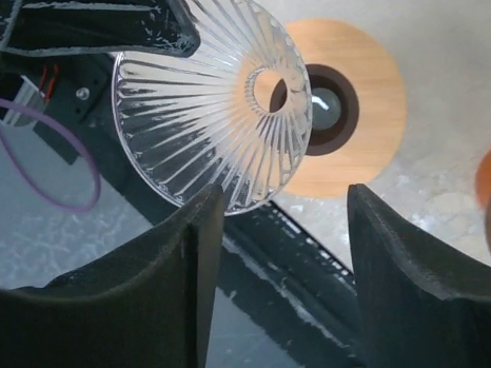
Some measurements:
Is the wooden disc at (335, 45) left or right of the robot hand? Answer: Right.
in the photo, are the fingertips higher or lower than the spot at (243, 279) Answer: Higher.
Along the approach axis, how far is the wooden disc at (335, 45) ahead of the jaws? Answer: Approx. 155 millimeters.
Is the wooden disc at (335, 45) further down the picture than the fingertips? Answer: No.
